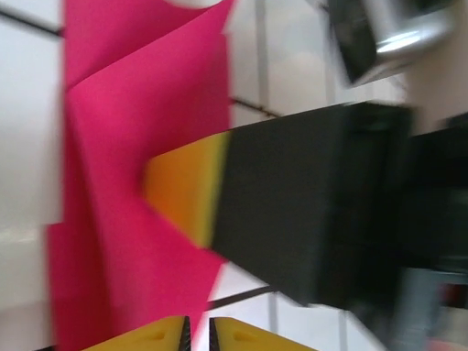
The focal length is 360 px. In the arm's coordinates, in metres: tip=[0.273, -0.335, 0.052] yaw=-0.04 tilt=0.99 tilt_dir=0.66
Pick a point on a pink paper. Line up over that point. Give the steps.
Pink paper: at (146, 59)
Spot straight below the gripper: (102, 311)
Error right in the image ≈ 0.015 m
Error up in the image ≈ 0.095 m
Image right, in the arm's axes = (cos(yaw), sin(yaw)) = (cos(-0.04), sin(-0.04)) = (0.999, -0.040)
Image up, in the arm's axes = (-sin(yaw), cos(yaw)) = (0.040, 0.999)
Move = error right × image right + error up × image up = 0.015 × (0.999, -0.040) + 0.095 × (0.040, 0.999) = (0.019, 0.094) m
Target = tip + move = (0.273, -0.335) + (0.019, 0.094) = (0.292, -0.241) m
Length of the move = √(0.019² + 0.094²) = 0.096 m
Lined up before moving (within 0.02 m)? 0.096 ≥ 0.02, so no
